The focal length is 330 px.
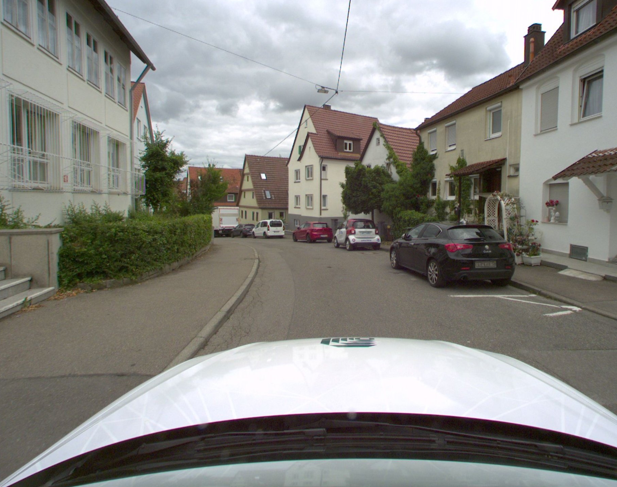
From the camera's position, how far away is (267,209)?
41360mm

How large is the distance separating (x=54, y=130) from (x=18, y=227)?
373cm

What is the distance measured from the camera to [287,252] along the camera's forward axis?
15.2 metres

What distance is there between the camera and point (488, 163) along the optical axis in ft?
36.4

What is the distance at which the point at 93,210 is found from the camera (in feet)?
33.8

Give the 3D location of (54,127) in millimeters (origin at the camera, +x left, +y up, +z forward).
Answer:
(6709, 3111, 9341)

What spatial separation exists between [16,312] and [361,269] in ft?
23.4

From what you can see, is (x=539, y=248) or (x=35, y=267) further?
(x=539, y=248)

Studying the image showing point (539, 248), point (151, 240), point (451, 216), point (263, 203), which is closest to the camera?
point (151, 240)

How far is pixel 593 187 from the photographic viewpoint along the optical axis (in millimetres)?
7457

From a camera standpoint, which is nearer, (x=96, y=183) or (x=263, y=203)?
(x=96, y=183)

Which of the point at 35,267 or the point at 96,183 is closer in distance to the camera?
the point at 35,267

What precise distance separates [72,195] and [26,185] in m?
1.56

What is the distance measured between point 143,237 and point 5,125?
11.9ft

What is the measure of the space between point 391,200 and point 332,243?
491 cm

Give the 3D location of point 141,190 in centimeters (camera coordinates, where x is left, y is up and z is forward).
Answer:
(662, 214, 1390)

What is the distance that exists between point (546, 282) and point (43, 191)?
36.3 ft

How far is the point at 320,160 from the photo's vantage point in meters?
30.5

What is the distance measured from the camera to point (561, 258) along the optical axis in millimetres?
8821

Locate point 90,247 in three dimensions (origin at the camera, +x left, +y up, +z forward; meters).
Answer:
(4.10, -0.05, 6.79)

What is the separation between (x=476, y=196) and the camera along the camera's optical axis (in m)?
13.3

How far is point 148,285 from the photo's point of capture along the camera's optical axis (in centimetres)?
702

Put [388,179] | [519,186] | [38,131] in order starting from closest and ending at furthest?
1. [38,131]
2. [519,186]
3. [388,179]
